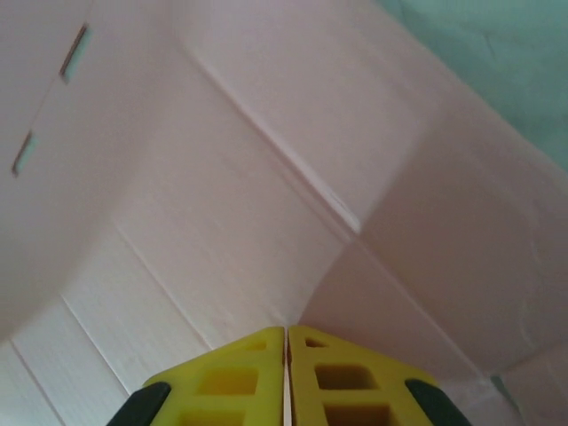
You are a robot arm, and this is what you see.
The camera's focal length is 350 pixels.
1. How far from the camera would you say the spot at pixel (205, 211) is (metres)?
Approximately 0.101 metres.
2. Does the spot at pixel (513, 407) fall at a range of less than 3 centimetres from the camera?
Nope.
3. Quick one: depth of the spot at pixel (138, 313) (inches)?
Approximately 4.6 inches.
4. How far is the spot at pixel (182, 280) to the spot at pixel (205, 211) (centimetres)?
Approximately 2.4 centimetres.
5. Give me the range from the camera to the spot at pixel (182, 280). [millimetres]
Approximately 108 millimetres.
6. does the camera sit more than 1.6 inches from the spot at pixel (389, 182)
Yep.
